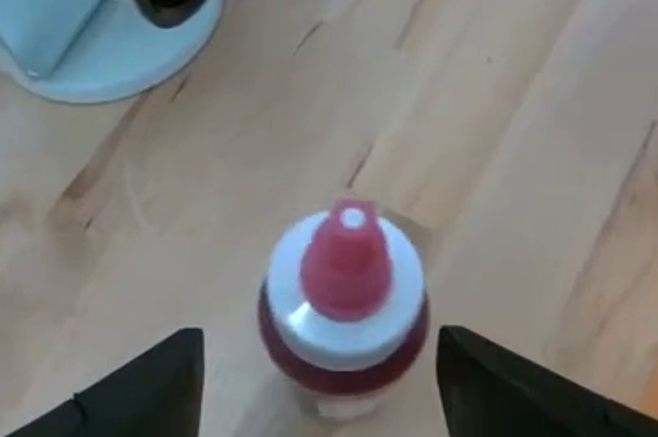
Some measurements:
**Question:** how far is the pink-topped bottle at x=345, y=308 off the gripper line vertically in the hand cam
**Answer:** up: 1.2 cm

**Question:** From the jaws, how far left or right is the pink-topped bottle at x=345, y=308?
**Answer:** right: 0.3 cm

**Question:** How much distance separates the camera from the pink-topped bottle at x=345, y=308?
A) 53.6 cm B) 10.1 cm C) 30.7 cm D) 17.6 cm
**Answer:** B

